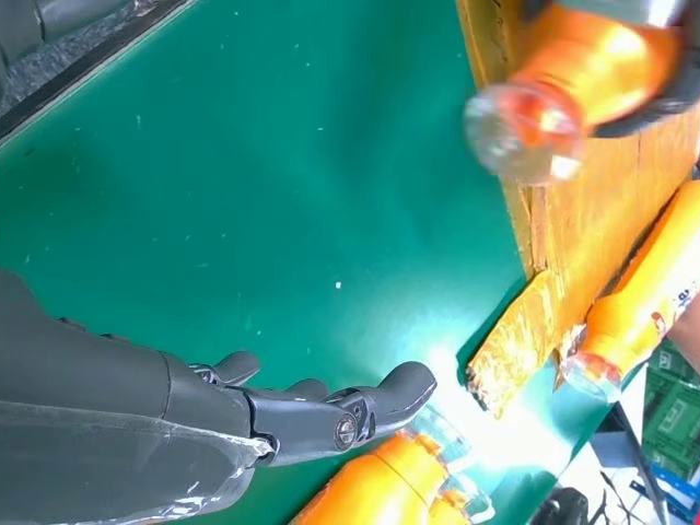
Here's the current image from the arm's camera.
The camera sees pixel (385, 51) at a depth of 0.251 m.
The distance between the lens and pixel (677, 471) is 2.184 m.
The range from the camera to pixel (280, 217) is 0.241 m.
